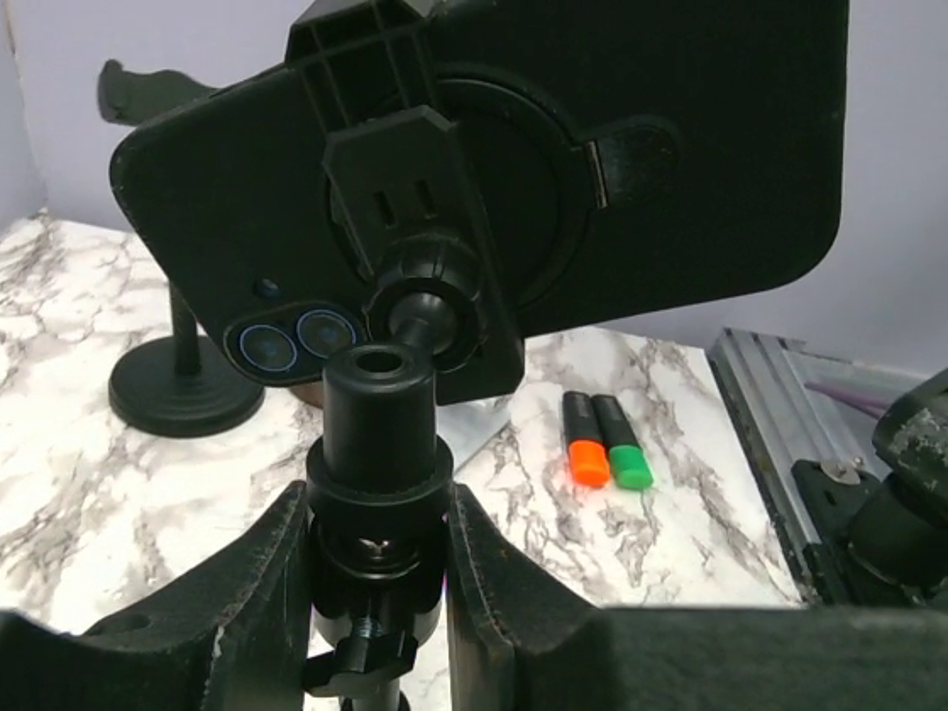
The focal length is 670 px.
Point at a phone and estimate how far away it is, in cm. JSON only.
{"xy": [649, 144], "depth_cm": 12.2}
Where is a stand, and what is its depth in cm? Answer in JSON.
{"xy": [175, 388], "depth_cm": 47.9}
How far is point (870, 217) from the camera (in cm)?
62.4
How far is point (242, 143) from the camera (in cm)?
13.4
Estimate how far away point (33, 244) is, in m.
0.64
